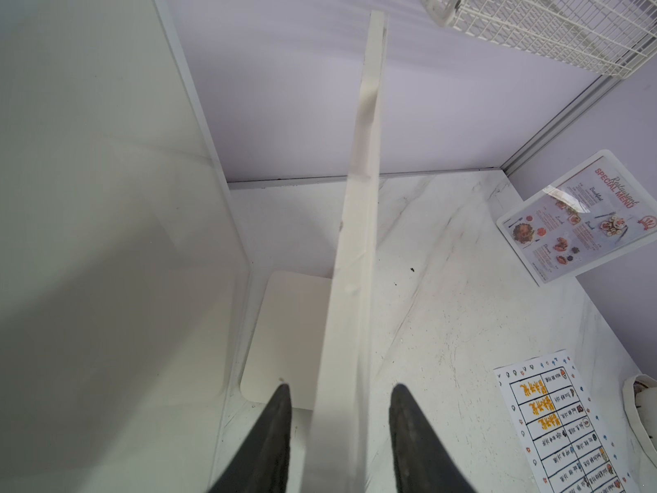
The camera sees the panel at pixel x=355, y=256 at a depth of 77 mm.
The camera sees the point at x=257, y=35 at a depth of 288 mm.
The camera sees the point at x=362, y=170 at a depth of 94 mm.
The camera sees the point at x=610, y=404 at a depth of 475 mm.
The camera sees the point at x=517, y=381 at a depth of 432 mm.
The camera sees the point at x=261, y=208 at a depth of 426 mm.
